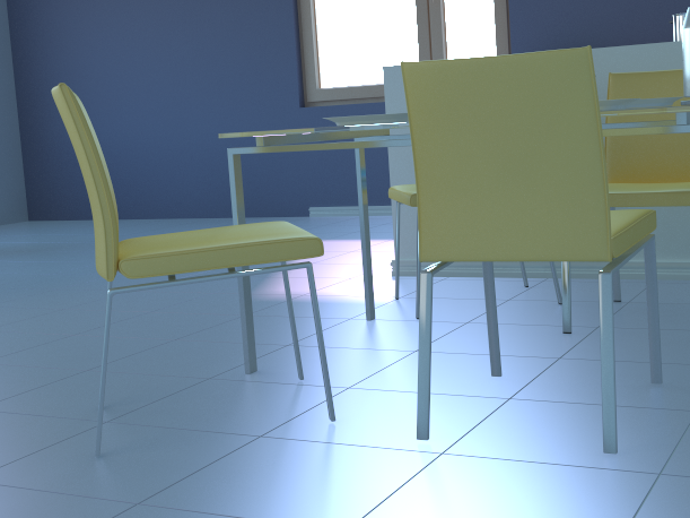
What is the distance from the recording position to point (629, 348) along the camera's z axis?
2.44m

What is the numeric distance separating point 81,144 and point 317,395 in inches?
30.0

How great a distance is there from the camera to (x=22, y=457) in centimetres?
199

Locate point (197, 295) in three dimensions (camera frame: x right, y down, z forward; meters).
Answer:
(-0.54, 0.13, 3.75)

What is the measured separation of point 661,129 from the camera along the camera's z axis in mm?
1915

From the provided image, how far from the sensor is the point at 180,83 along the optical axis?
697 centimetres

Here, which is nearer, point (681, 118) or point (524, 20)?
point (681, 118)

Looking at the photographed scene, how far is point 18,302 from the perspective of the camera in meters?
3.90

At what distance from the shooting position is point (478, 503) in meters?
1.55

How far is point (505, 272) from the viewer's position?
363 centimetres

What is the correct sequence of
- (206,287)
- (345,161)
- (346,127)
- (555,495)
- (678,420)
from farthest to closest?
1. (345,161)
2. (206,287)
3. (346,127)
4. (678,420)
5. (555,495)

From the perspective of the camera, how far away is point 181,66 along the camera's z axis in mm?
6939

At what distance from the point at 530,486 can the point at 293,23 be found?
17.2 ft

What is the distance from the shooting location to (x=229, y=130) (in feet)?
22.4

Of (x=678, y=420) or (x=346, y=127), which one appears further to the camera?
(x=346, y=127)

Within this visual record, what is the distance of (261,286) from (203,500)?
219cm

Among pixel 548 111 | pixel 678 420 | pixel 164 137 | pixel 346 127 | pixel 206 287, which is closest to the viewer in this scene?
pixel 548 111

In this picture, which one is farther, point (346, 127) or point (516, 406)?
point (346, 127)

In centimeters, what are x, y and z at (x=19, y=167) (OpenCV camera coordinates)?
(-244, -69, 777)

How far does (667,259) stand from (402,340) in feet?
3.76

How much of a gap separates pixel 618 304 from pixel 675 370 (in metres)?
0.79

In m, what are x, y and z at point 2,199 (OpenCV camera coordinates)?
(-2.52, -0.44, 7.64)

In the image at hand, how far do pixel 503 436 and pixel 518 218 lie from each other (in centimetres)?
42
